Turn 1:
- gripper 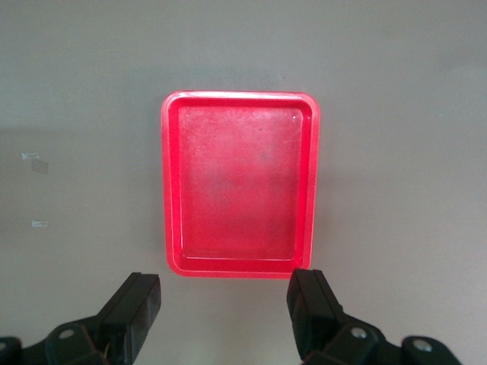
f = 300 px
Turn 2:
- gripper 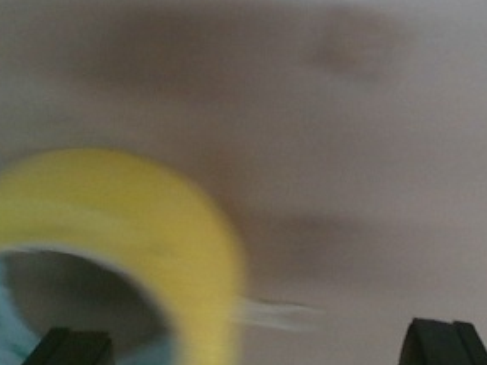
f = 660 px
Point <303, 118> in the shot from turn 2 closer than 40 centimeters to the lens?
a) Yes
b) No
a
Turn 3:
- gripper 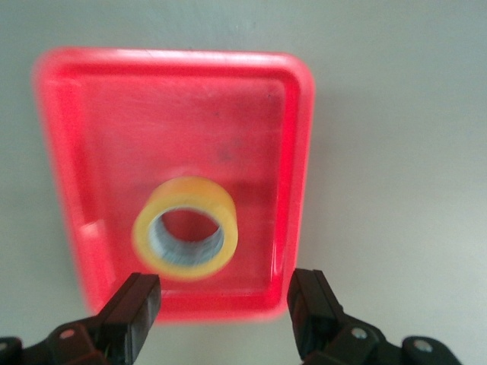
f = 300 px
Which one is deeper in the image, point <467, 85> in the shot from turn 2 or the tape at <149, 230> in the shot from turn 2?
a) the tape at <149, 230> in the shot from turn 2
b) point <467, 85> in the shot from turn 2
b
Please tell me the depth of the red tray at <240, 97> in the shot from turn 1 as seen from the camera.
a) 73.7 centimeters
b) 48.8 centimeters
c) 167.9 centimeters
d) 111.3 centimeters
b
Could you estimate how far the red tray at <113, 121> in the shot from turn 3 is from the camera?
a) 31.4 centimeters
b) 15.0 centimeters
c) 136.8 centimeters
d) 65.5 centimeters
a
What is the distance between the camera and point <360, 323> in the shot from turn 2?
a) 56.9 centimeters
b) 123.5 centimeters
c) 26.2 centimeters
c
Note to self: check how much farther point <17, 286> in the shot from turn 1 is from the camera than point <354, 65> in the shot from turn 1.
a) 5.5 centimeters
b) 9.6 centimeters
b
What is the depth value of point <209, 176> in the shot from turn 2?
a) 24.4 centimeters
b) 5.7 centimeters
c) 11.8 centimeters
a
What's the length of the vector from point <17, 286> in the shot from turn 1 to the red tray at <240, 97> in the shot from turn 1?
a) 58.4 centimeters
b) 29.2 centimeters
a
